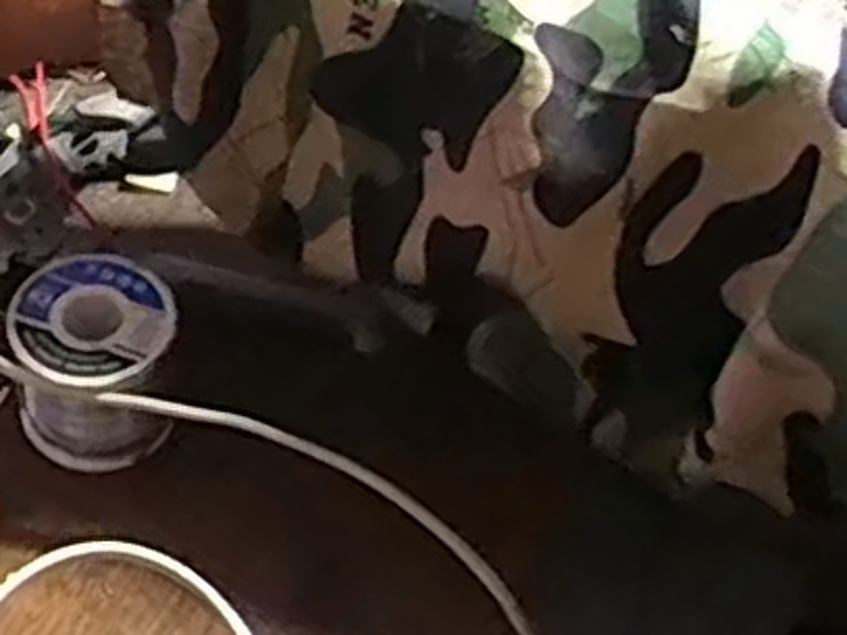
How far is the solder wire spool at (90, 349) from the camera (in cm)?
40.9
